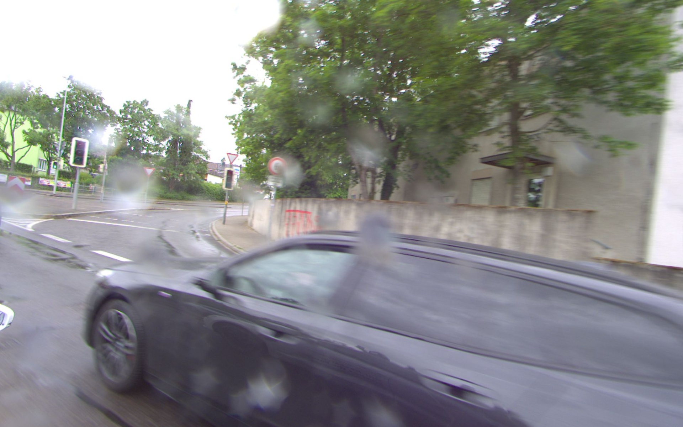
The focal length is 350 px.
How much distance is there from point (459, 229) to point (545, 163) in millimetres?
6268

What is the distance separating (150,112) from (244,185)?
29.9 meters

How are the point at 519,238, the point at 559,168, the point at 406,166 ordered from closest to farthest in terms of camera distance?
1. the point at 519,238
2. the point at 559,168
3. the point at 406,166

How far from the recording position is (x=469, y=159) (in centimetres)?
1663

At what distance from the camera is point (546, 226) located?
7.02 metres

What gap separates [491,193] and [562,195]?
3345 millimetres

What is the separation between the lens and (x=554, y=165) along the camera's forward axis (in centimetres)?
1213

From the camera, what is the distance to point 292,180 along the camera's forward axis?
20.0 meters

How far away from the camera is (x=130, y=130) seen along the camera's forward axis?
46.1 metres

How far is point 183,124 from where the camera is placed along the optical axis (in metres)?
57.6

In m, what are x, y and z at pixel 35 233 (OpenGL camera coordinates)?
(-9.05, -0.29, -10.34)

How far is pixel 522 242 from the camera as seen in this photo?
7.32 metres

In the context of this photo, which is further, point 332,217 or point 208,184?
point 208,184

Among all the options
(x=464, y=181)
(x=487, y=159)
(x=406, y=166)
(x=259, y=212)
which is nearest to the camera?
(x=487, y=159)

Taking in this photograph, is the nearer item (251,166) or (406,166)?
(406,166)

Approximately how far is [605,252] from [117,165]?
56.0m

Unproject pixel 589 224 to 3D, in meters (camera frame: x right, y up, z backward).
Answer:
(4.60, -0.02, -6.54)

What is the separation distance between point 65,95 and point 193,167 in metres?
16.9

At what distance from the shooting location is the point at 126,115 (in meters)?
47.2

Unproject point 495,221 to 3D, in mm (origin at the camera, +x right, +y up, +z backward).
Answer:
(3346, 32, -7697)

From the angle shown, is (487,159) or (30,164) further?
(30,164)

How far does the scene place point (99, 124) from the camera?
4744cm

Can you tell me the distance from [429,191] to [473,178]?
12.1 ft
